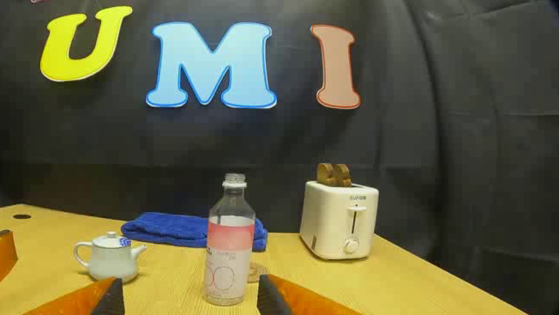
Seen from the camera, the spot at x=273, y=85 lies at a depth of 751 millimeters.
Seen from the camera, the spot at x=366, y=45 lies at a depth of 853 millimeters.
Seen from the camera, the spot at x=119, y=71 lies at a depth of 631 millimeters.
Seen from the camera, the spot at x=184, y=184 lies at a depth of 675 millimeters.
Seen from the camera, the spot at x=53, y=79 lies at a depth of 554 millimeters.
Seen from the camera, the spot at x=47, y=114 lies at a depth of 572 millimeters.
